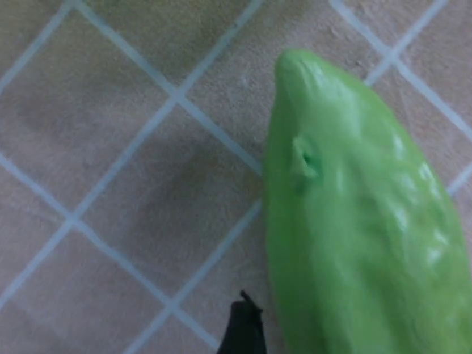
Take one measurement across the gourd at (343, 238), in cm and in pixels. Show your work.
Real size ≈ 4.3 cm
Edges: (267, 254), (458, 215)
Apparent size = √((458 - 267)² + (254 - 215)²) = 195 px
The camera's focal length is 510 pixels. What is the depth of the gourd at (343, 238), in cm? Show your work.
Depth = focal length · real size / apparent size = 510 · 4.3 / 195 = 11.2 cm
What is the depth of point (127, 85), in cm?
14.8
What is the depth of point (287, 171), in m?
0.111
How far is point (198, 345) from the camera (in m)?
0.158
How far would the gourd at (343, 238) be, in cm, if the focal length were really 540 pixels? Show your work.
Depth = focal length · real size / apparent size = 540 · 4.3 / 195 = 11.9 cm
